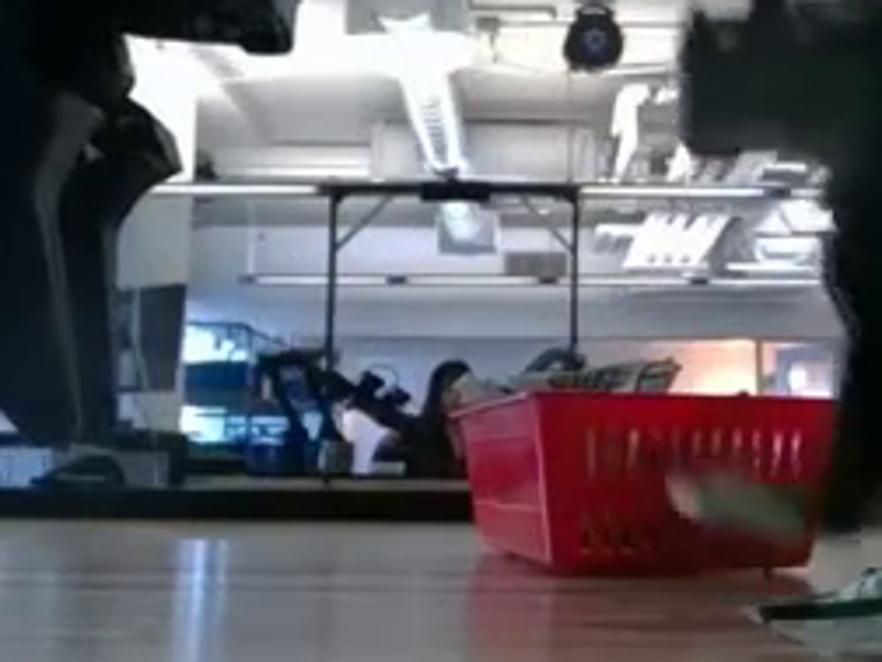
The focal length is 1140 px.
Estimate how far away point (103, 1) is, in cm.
28.2
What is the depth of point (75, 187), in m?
0.299
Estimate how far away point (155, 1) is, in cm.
28.0
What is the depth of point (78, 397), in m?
0.289
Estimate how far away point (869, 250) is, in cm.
27.1
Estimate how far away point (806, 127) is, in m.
0.310
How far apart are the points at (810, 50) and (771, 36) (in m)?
0.010
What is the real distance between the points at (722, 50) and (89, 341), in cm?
17.5
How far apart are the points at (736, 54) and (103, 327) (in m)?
0.173
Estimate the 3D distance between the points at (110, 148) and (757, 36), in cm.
20.6
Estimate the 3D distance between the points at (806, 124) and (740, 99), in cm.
2.2
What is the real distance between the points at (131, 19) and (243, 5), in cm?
3.6
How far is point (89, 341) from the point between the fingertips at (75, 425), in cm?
2.7
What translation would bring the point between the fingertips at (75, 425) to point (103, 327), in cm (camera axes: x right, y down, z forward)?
0.0, -2.4, 1.8
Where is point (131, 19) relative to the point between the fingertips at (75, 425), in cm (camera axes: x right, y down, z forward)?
0.6, -10.3, 2.1
